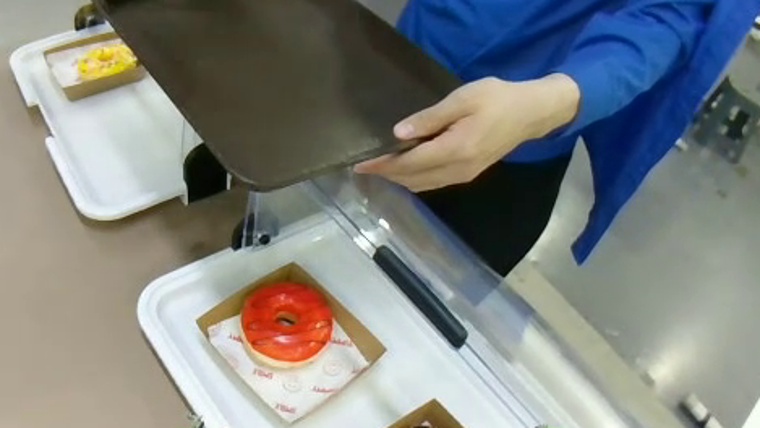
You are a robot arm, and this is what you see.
The red donut sits 22 inches from the camera.
The width across the red donut works out to 3 inches.
